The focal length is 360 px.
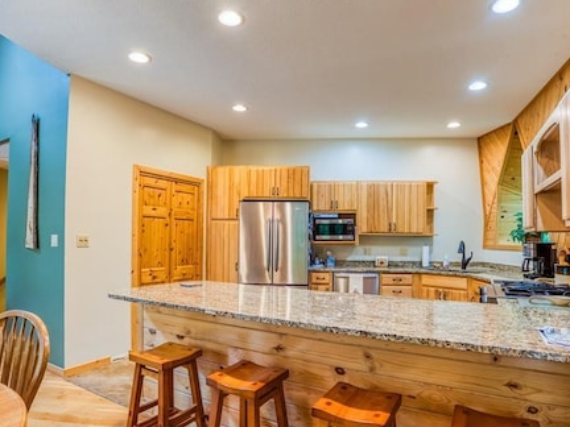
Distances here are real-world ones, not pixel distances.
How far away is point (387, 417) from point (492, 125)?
4341 millimetres

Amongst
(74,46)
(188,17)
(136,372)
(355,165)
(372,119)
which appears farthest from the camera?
(355,165)

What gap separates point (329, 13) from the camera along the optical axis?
7.66 ft

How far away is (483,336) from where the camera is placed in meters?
1.29

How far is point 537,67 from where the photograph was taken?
2958 millimetres

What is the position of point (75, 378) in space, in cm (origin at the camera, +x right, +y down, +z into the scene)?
(-187, 149, 316)

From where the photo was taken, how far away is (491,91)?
11.3 feet

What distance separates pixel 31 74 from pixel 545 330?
4.86 m

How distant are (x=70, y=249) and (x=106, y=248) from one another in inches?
13.4

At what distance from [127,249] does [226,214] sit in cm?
140

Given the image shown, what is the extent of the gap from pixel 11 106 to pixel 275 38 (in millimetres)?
3332

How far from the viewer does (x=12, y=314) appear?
63.6 inches

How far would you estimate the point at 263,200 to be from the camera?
4.63m

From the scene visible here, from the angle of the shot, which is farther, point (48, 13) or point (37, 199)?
point (37, 199)

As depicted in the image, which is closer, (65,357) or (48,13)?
(48,13)

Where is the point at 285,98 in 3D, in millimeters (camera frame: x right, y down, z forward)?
(18, -1196, 3793)

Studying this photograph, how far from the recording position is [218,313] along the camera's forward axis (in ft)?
5.69

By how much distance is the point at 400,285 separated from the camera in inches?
176

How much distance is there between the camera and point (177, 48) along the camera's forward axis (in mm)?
2823

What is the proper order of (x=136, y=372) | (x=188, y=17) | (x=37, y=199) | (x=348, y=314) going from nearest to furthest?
(x=348, y=314)
(x=136, y=372)
(x=188, y=17)
(x=37, y=199)

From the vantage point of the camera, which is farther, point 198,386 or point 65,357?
point 65,357

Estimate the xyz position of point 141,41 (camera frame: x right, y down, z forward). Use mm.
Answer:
(-1052, -1266, 2747)

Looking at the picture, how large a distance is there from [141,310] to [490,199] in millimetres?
4537
